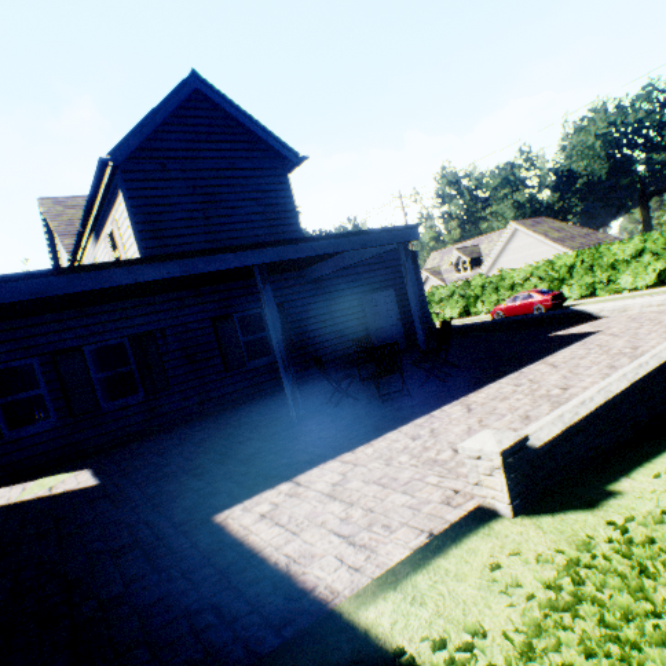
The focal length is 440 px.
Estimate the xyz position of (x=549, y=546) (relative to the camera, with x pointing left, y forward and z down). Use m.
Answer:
(-1.65, 3.23, 1.63)

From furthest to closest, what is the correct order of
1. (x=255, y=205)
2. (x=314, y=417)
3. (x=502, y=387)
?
1. (x=255, y=205)
2. (x=314, y=417)
3. (x=502, y=387)

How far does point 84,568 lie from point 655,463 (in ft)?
19.5

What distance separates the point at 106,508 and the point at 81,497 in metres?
1.22

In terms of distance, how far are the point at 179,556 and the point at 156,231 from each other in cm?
997

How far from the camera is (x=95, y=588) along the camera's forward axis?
12.9 feet

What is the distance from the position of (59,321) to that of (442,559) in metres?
10.7

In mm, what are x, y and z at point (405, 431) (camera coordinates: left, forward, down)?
(-1062, 6354, 1454)

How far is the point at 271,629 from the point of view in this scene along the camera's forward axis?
2.80 meters

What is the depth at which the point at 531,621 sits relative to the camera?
2.49 meters

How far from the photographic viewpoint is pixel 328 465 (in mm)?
5676

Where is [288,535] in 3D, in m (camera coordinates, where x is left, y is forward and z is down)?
(0.42, 4.03, 1.92)

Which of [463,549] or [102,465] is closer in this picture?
[463,549]

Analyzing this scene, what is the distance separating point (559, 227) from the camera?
45.1 metres

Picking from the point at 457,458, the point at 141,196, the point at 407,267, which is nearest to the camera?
the point at 457,458

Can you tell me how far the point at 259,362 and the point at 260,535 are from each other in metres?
9.48

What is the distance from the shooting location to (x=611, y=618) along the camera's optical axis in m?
2.39

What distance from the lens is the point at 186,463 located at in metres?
7.56

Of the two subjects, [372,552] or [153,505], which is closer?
[372,552]

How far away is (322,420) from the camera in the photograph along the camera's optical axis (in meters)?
8.25

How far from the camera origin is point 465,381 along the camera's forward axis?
28.0 ft

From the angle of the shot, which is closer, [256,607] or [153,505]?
[256,607]

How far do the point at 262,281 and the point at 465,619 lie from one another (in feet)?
22.7
